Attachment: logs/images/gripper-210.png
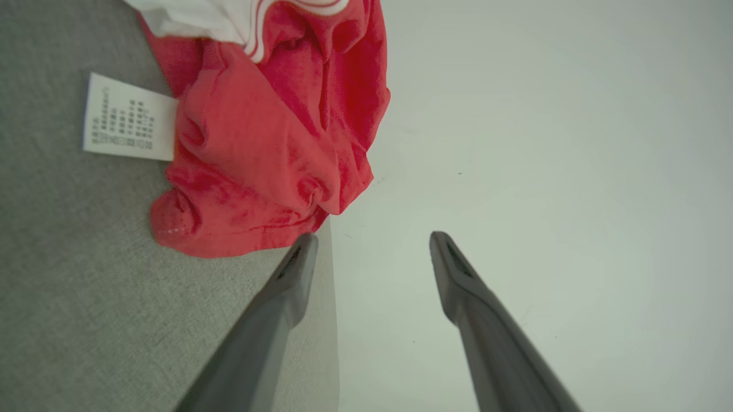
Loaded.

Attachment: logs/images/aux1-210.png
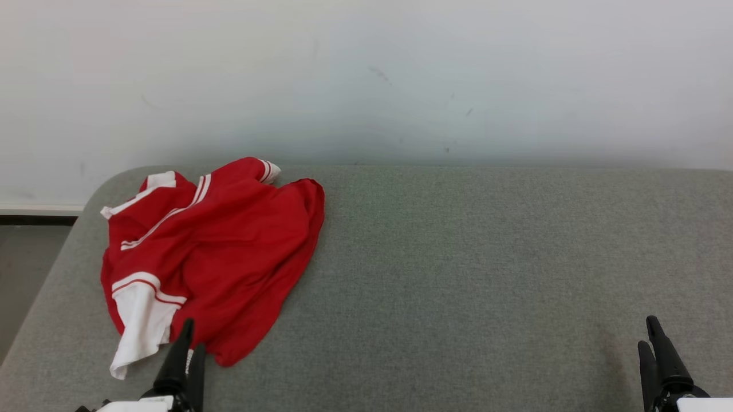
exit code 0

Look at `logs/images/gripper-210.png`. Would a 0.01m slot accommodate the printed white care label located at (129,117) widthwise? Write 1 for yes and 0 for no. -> 0
